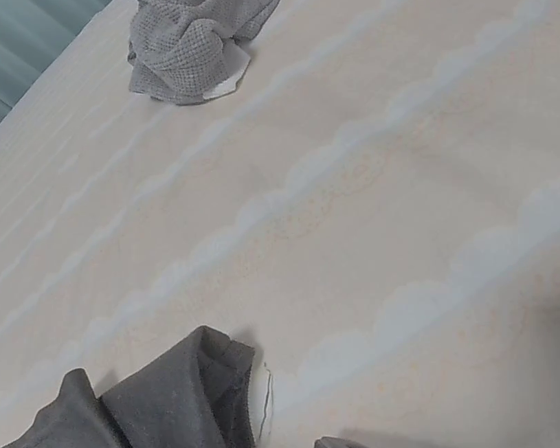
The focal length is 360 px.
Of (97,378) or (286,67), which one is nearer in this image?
(97,378)

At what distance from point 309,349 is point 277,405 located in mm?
22

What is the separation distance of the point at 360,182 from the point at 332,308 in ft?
0.176

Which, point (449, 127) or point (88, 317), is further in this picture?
point (88, 317)

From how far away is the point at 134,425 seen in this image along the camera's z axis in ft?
0.387

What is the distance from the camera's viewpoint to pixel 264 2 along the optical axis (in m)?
0.273

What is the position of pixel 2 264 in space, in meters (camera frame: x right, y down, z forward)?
(-0.289, 0.037, 0.297)

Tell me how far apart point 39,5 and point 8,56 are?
24.4 centimetres

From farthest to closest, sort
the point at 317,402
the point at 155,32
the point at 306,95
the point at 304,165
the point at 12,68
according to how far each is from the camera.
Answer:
the point at 12,68, the point at 155,32, the point at 306,95, the point at 304,165, the point at 317,402

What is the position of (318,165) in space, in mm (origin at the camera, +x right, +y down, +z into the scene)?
(18, -26, 168)

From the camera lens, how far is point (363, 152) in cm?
16.1

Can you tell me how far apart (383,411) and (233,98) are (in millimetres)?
197

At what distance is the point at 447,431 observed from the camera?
93 millimetres

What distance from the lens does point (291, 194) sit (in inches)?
6.53

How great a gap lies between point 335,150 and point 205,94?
116 millimetres

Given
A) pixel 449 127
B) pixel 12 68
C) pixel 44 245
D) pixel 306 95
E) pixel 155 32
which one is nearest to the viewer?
pixel 449 127

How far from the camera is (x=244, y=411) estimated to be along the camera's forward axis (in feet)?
0.374

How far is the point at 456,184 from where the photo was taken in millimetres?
133

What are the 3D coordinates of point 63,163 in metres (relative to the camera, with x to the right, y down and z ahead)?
(-0.231, -0.074, 0.342)

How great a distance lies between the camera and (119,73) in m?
0.399

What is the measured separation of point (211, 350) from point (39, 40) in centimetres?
151.1

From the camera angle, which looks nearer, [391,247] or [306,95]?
[391,247]

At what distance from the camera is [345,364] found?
0.116m
